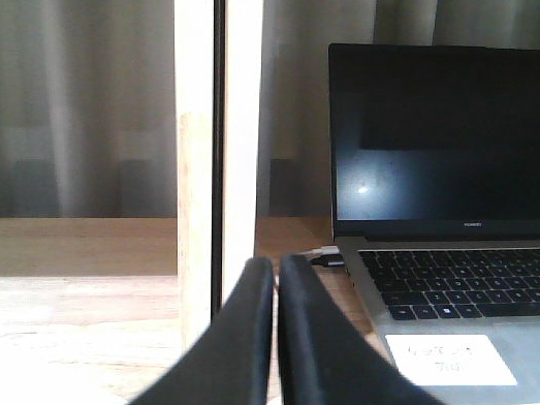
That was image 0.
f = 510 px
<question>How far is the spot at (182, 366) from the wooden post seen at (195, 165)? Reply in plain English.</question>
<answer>The direct distance between the spot at (182, 366) and the wooden post seen at (195, 165) works out to 18.5 centimeters.</answer>
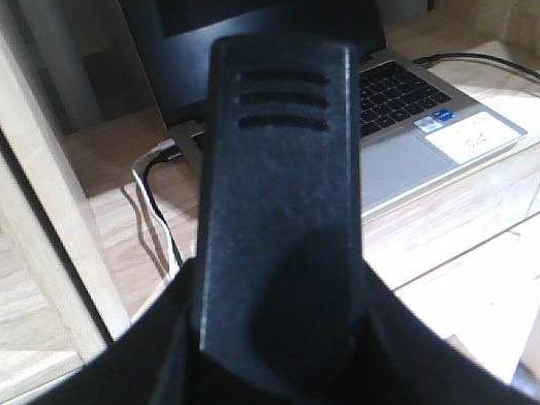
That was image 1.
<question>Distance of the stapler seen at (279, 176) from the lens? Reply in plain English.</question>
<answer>The scene depth at the stapler seen at (279, 176) is 10.4 centimeters.</answer>
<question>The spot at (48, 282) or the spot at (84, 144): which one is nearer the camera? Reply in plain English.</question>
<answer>Of the spot at (48, 282) and the spot at (84, 144), the shallower in depth is the spot at (48, 282).</answer>
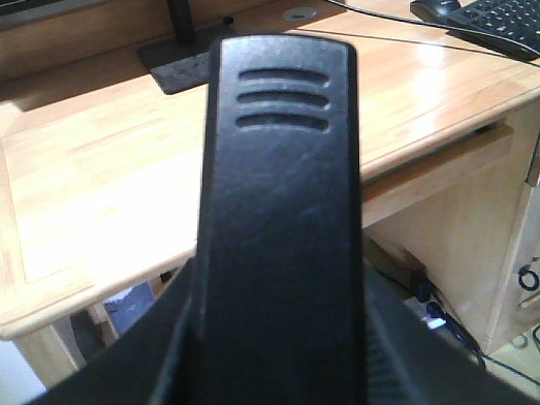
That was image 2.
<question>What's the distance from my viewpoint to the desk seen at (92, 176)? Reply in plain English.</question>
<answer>Looking through the camera, the desk seen at (92, 176) is about 62.0 centimeters away.</answer>
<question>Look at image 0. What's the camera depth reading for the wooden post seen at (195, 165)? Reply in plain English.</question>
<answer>Relative to the camera, the wooden post seen at (195, 165) sits at a depth of 25.9 centimeters.</answer>
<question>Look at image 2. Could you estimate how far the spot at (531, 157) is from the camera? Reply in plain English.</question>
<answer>The scene depth at the spot at (531, 157) is 83.4 centimeters.</answer>
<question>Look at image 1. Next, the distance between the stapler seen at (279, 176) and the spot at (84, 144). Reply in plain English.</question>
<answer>From the stapler seen at (279, 176) to the spot at (84, 144) it is 54.7 centimeters.</answer>
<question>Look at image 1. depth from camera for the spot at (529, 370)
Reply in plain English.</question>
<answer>Seen from the camera, the spot at (529, 370) lies at a depth of 102.7 centimeters.</answer>
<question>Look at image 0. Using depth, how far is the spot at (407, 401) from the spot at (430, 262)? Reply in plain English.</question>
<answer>The direct distance between the spot at (407, 401) and the spot at (430, 262) works out to 45.9 centimeters.</answer>
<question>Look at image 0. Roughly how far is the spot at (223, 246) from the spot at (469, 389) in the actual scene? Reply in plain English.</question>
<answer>The real-world distance between the spot at (223, 246) and the spot at (469, 389) is approximately 19.9 centimeters.</answer>
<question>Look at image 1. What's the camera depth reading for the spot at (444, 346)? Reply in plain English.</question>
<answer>Along the camera's viewing axis, the spot at (444, 346) is 8.6 centimeters out.</answer>
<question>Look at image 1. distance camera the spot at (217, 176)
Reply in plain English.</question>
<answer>Seen from the camera, the spot at (217, 176) lies at a depth of 10.3 centimeters.</answer>
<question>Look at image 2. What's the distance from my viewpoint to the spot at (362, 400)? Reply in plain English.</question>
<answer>Relative to the camera, the spot at (362, 400) sits at a depth of 9.7 centimeters.</answer>
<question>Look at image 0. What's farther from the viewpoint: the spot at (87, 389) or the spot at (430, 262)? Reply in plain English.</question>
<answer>Measured from the camera, the farther of the spot at (87, 389) and the spot at (430, 262) is the spot at (430, 262).</answer>
